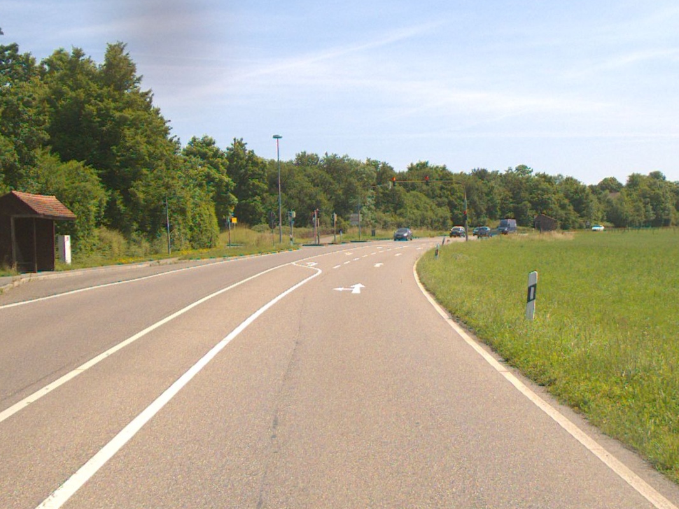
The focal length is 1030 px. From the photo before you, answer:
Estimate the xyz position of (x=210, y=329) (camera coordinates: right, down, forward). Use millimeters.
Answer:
(-2047, 1140, 16422)

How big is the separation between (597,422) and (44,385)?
5.37 metres

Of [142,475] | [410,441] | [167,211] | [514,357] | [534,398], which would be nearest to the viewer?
[142,475]

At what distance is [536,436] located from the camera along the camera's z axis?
7.73 metres

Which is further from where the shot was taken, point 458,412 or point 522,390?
point 522,390

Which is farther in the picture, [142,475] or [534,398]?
[534,398]

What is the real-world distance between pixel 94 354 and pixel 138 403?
3.91 meters

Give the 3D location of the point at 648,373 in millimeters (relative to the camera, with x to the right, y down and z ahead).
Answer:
(2864, 1051, 9505)

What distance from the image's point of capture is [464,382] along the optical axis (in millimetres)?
10678

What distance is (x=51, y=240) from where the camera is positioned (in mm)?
45148

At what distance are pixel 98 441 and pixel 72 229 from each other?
43.7 meters

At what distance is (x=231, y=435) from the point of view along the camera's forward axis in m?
7.90

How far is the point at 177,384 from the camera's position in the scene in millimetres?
10358

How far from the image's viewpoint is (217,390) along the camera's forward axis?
32.9 feet

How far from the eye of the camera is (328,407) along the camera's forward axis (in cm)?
912

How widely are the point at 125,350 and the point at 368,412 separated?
553cm

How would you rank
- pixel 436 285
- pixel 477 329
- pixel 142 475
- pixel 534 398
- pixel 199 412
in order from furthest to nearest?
pixel 436 285 → pixel 477 329 → pixel 534 398 → pixel 199 412 → pixel 142 475

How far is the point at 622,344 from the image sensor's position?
35.9 feet

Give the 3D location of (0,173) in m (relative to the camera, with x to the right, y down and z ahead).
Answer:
(-15.29, -3.48, 46.40)

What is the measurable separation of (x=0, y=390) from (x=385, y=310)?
10.9 metres

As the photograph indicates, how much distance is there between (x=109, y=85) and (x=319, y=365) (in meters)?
53.8

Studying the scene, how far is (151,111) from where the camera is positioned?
220 ft

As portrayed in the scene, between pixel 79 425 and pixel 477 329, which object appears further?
pixel 477 329
